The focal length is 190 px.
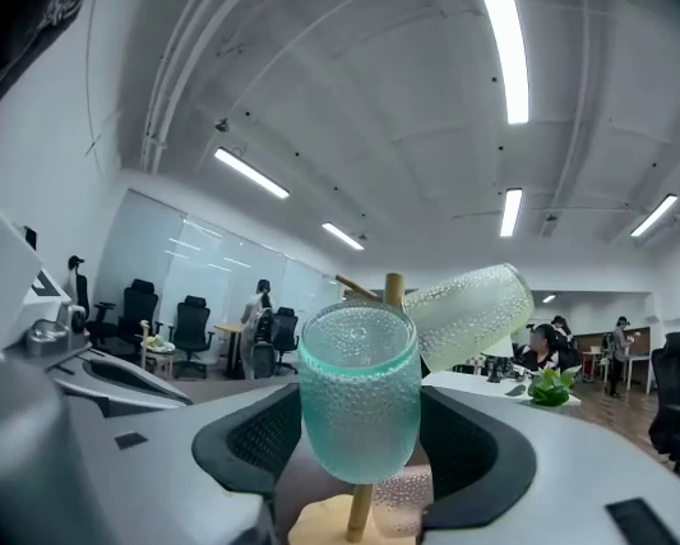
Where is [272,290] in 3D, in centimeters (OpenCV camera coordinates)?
(-139.8, 35.4, 390.9)

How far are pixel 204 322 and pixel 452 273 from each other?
497.8 centimetres

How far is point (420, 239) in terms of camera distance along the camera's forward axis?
15.285ft

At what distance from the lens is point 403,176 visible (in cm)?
313.2

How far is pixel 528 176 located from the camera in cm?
208.1

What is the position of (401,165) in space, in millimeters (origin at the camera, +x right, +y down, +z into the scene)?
(970, -1799, 2905)

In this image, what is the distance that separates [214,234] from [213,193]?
732 mm

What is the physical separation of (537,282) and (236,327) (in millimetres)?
5895

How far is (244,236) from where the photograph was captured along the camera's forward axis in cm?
352.4

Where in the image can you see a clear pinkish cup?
(406, 500)

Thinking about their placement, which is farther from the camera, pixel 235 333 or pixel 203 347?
pixel 235 333

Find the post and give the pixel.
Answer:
(360, 513)

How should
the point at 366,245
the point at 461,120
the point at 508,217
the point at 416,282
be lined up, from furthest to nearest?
the point at 366,245 → the point at 416,282 → the point at 508,217 → the point at 461,120

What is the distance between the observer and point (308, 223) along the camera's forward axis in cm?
473.0

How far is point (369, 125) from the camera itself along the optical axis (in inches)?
93.09

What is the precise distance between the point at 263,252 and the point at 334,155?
7.383 feet

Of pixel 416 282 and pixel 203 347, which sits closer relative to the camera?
pixel 203 347

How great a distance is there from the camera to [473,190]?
9.392ft

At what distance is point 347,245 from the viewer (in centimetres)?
561.0
